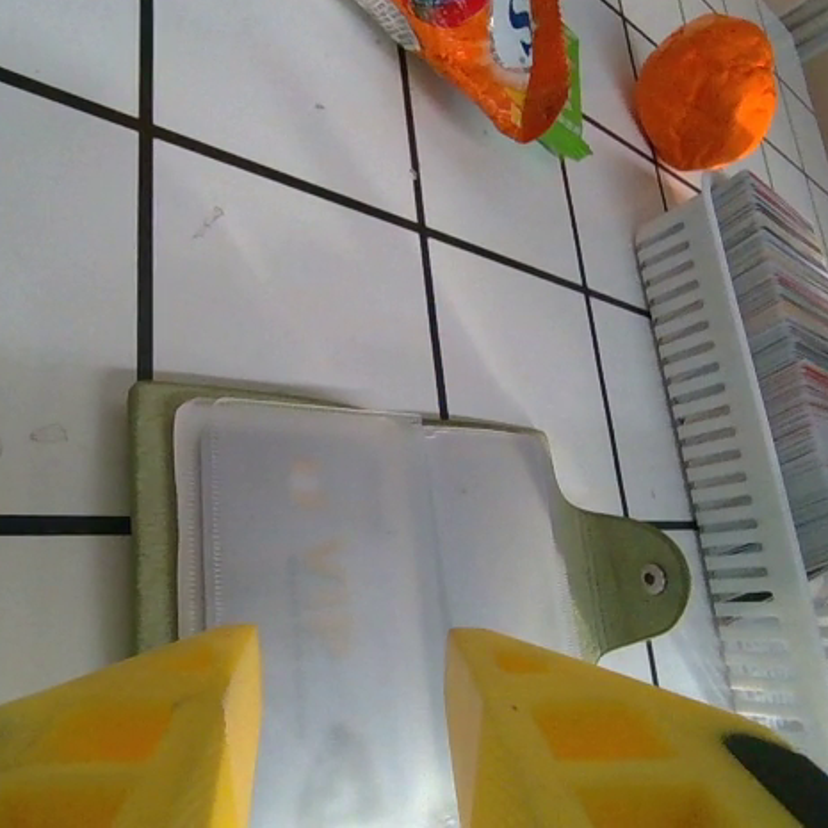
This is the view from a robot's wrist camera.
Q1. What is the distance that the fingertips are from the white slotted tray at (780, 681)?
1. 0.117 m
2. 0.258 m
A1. 2

